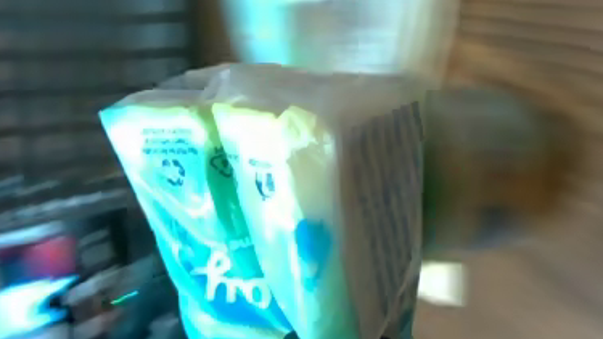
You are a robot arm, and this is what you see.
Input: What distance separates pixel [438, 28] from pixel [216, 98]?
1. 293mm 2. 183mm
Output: 2.
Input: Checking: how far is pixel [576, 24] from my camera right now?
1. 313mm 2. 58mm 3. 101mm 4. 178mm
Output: 4.
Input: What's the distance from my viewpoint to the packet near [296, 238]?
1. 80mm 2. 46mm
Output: 1.
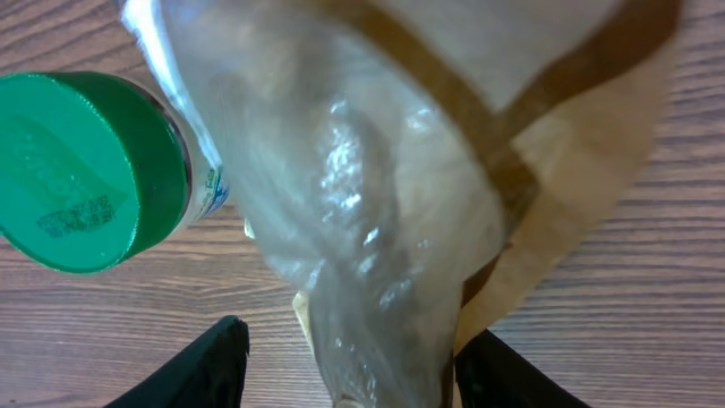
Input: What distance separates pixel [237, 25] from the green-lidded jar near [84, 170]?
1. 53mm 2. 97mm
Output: 2.
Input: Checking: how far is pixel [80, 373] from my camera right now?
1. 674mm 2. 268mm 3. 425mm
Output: 2.
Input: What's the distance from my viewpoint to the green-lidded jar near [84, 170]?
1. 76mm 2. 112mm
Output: 2.
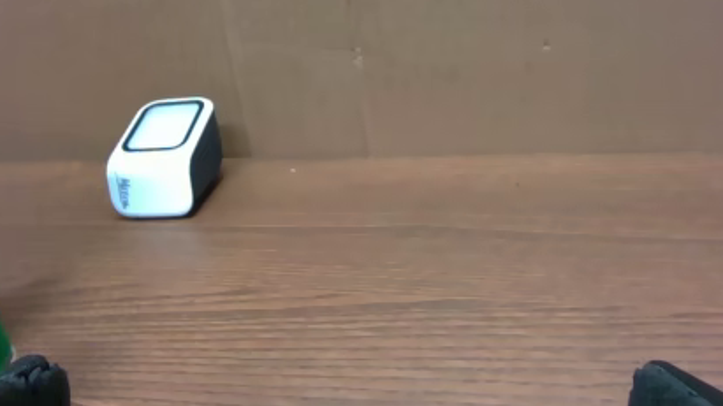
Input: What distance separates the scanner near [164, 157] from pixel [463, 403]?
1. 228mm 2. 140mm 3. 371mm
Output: 3.
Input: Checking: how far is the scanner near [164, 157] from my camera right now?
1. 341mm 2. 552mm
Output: 2.
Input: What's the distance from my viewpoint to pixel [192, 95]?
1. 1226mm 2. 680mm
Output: 2.
